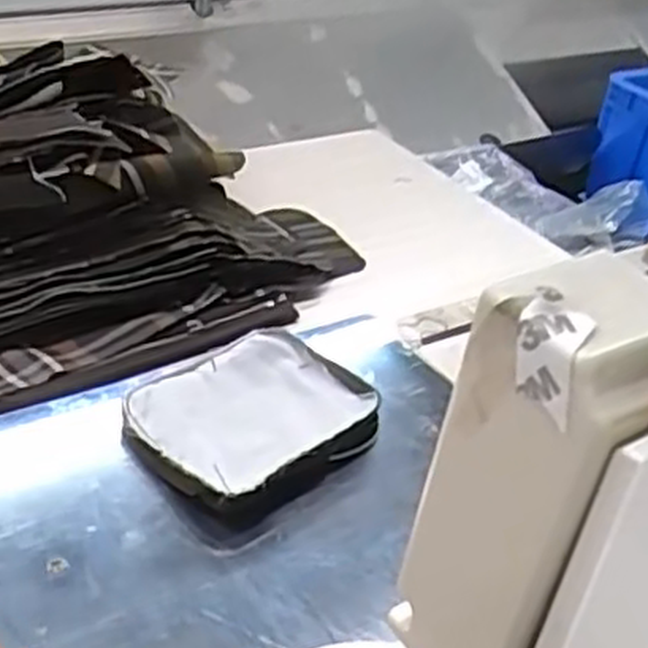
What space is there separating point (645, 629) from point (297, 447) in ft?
1.05

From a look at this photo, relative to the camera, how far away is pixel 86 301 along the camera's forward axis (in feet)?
2.02

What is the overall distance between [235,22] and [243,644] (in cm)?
109.8

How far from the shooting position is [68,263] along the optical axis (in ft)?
2.04

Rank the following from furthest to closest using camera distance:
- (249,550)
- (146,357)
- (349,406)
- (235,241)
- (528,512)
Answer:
(235,241), (146,357), (349,406), (249,550), (528,512)

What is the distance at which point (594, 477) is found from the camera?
20.7 cm

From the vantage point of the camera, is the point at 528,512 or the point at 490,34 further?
the point at 490,34

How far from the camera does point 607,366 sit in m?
0.20

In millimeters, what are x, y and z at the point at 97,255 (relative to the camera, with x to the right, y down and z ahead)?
(-158, -47, 633)

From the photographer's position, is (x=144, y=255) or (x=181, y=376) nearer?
(x=181, y=376)

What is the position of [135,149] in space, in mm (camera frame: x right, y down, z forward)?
(-134, -124, 649)

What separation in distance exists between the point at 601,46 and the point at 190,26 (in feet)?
2.43

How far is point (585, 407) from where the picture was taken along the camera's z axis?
0.20 metres

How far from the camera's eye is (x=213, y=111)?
3.983ft

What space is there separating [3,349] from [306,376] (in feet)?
0.65

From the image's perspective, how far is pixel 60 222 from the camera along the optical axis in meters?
0.62

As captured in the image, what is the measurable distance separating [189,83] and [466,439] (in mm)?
1043

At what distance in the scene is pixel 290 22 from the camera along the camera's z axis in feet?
4.41

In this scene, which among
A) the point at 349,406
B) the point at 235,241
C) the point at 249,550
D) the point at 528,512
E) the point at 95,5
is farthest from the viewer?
the point at 95,5

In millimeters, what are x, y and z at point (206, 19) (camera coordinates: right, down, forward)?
(-165, -427, 1296)

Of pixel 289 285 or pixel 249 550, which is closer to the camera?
pixel 249 550

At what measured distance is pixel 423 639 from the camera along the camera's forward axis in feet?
0.90

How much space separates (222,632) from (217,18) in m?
1.07
